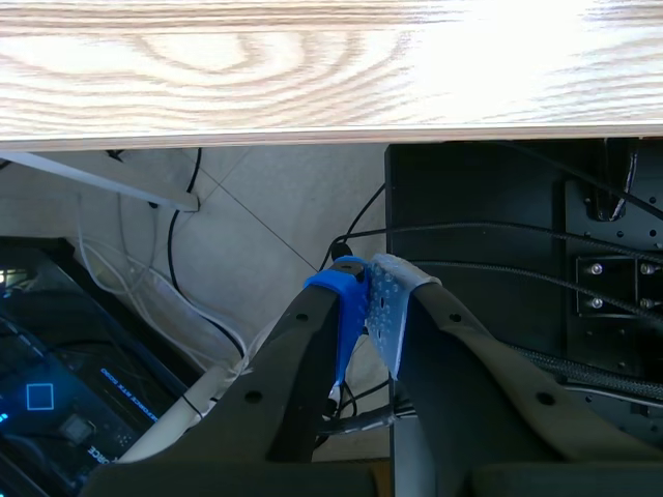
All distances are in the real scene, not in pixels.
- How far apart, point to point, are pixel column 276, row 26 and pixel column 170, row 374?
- About 762 mm, straight-line.
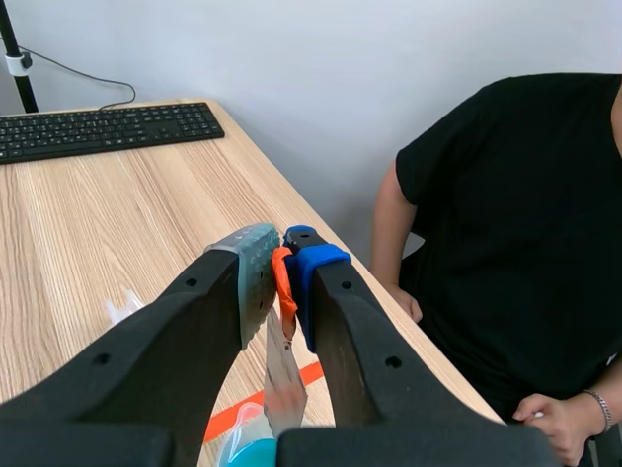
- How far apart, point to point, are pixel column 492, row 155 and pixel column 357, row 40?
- About 351 mm, straight-line.
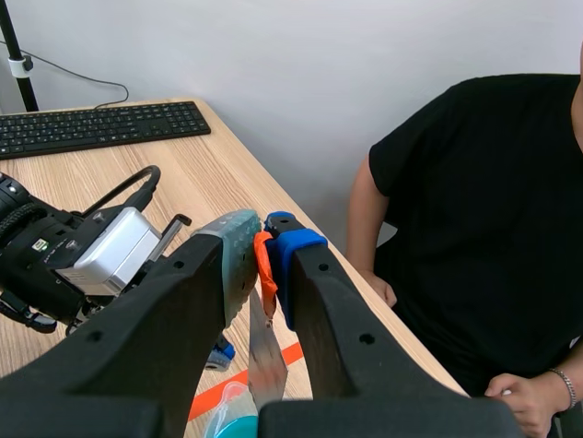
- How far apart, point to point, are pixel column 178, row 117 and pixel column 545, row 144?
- About 674 mm, straight-line.
